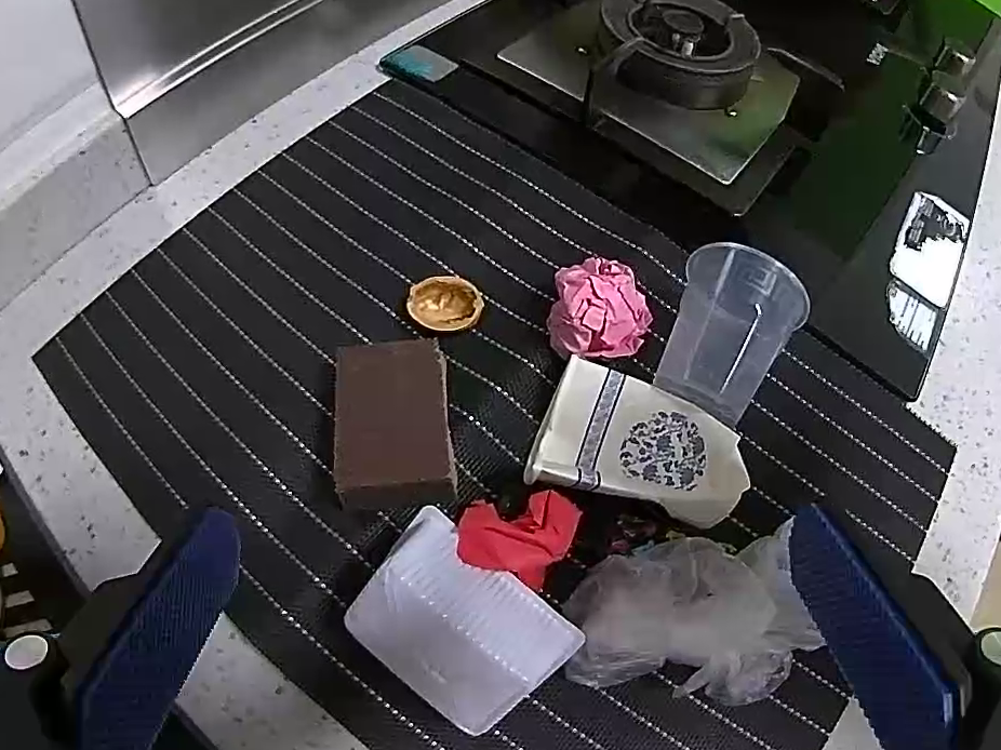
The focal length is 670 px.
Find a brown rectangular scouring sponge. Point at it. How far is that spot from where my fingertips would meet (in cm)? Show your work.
Where the fingertips would meet: pixel (513, 497), depth ~ 13.1 cm
Brown rectangular scouring sponge: pixel (390, 389), depth ~ 28.0 cm
Ahead = object depth - fingertip depth = 28.0 - 13.1 = 14.9 cm
Right of the fingertips ~ -5.2 cm
Down from the fingertips ~ -0.7 cm
Distance = sqrt(ahead**2 + right**2 + down**2) = sqrt(14.9**2 + (-5.2)**2 + (-0.7)**2) = 15.8 cm
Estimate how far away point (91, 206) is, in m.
0.339
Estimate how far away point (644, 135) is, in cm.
40.6
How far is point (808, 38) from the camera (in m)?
0.514
